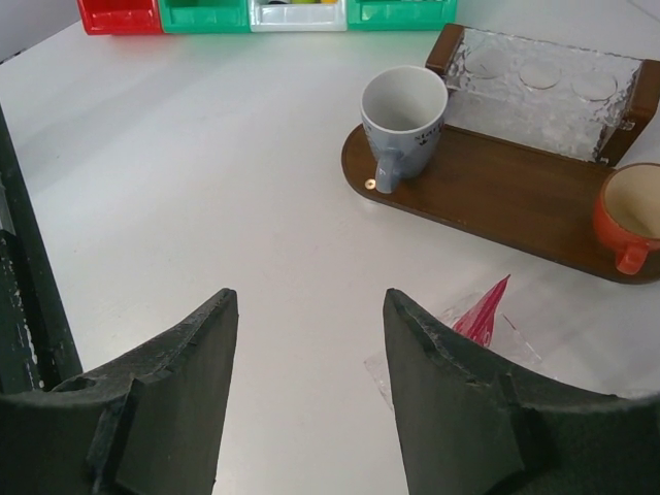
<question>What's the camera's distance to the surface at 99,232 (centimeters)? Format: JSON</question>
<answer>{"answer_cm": 48.6}</answer>
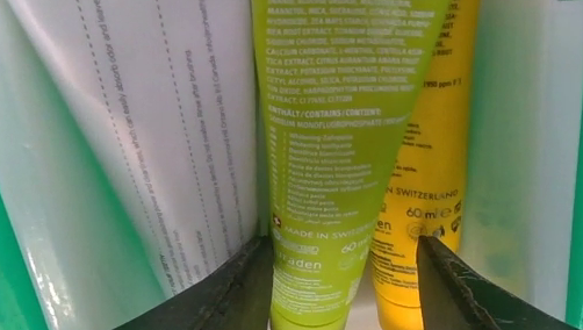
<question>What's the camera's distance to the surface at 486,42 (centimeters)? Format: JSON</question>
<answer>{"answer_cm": 11.6}</answer>
